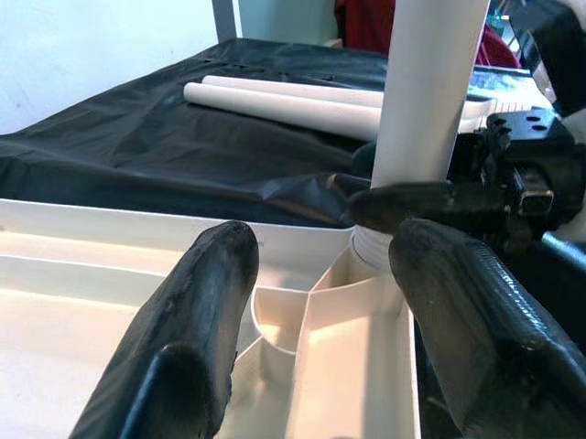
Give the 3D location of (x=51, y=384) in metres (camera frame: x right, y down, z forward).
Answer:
(-0.131, 0.088, 0.196)

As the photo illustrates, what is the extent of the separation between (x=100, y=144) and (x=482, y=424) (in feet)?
1.612

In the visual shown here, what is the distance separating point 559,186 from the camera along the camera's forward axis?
0.151 m

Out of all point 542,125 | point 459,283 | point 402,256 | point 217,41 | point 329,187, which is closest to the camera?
point 459,283

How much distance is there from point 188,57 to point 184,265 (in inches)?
31.91

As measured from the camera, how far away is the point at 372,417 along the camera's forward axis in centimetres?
17.7

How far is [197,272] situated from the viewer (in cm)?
7.1

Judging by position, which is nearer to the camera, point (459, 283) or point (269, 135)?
point (459, 283)

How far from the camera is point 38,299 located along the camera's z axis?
24.4 cm

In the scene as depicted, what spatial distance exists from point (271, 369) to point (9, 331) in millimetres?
161

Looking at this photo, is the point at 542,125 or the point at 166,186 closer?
the point at 542,125

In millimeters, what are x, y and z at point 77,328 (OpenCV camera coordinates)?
(-133, 65, 222)

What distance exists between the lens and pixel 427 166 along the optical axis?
0.551 ft

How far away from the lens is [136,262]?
0.269 m

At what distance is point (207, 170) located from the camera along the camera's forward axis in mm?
396

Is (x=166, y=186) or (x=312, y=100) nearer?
(x=166, y=186)

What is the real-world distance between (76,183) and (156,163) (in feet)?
0.268

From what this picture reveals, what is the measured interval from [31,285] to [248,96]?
33.9 cm

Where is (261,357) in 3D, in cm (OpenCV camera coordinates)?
(-1.9, 7.4, 20.0)

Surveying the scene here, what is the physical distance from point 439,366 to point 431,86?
112 millimetres

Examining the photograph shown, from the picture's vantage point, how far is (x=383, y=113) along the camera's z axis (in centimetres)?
16.9

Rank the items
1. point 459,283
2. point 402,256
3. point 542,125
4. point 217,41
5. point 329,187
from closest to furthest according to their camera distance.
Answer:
point 459,283
point 402,256
point 542,125
point 329,187
point 217,41

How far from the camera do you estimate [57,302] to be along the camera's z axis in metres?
0.241
